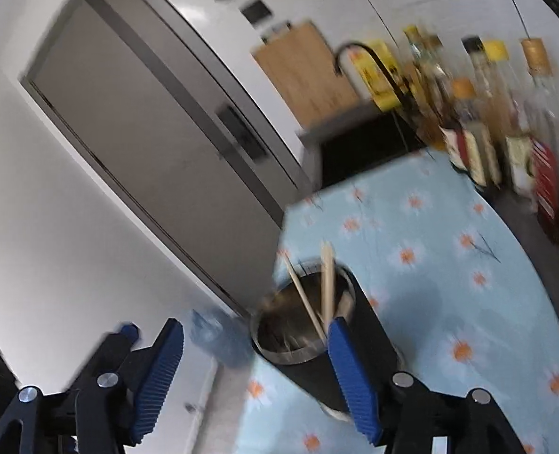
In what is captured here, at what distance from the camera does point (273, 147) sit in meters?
1.211

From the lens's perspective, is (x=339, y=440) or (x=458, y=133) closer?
(x=339, y=440)

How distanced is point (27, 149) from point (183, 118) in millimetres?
886

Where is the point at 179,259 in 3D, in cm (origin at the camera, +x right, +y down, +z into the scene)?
(-61.2, 19.4, 168.3)

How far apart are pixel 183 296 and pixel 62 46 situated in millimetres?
1616

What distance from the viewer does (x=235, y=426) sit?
1.284 meters

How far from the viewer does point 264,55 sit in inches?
37.02

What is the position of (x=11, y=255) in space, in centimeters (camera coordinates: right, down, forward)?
(-116.1, 9.1, 84.6)

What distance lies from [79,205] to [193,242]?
690mm

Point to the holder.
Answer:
[318,340]

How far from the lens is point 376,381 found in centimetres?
7.7

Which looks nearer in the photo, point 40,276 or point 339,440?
point 339,440

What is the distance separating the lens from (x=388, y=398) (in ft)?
0.235

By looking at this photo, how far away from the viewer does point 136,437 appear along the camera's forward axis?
0.183 ft

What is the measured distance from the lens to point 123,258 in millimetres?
1393

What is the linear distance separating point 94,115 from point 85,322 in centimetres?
102.7

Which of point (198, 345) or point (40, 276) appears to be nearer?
point (40, 276)

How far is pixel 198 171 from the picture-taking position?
1.334 m
